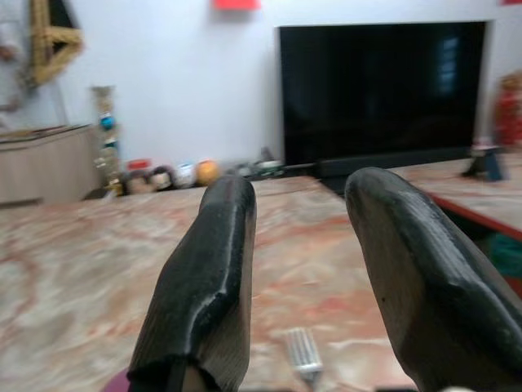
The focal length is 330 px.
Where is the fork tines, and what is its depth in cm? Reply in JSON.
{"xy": [303, 351], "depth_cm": 33.7}
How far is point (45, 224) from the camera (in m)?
0.79
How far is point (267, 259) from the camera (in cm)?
53.2
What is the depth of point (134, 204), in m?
0.88
